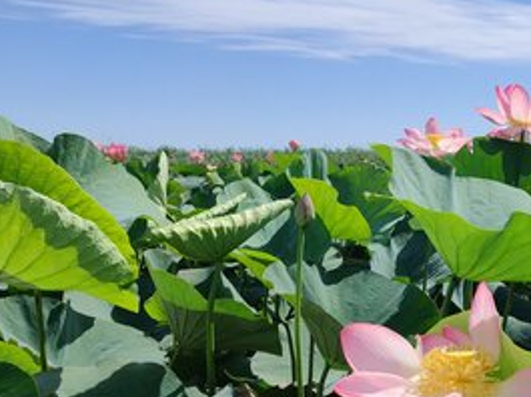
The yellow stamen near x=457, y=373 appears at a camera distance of 1.56 meters.
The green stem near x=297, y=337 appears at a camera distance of 1.91 meters.
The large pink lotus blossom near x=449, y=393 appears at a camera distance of 1.54 meters.
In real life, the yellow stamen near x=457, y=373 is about 0.07 meters long.
